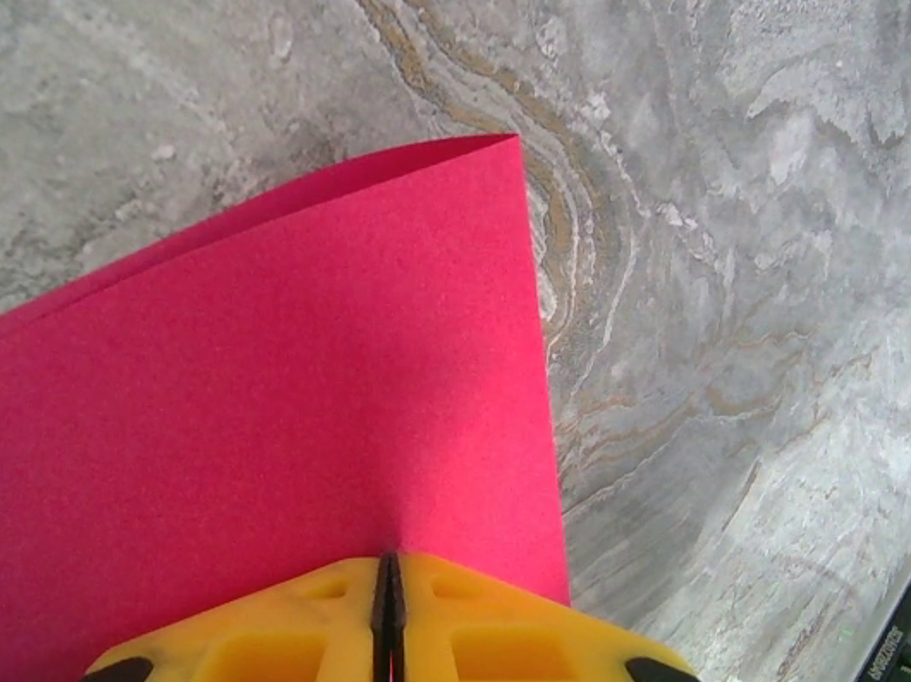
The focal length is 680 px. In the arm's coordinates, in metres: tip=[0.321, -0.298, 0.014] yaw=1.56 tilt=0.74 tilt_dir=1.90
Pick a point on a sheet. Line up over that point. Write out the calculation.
Sheet: pixel (250, 440)
Going straight down, the gripper lands at: (376, 583)
Gap right in the image ≈ -0.020 m
Gap up in the image ≈ 0.027 m
Image right, in the arm's axes = (cos(yaw), sin(yaw)) = (cos(1.56), sin(1.56)) = (0.011, 1.000)
Image up, in the arm's axes = (-sin(yaw), cos(yaw)) = (-1.000, 0.011)
Move = gap right * image right + gap up * image up = -0.020 * (0.011, 1.000) + 0.027 * (-1.000, 0.011) = (-0.027, -0.020) m
Goal = tip + move = (0.321, -0.298) + (-0.027, -0.020) = (0.294, -0.318) m
Distance to move = sqrt((-0.027)^2 + (-0.020)^2) = 0.034 m
Lined up before the move (within 0.02 m)? 0.034 >= 0.02, so no
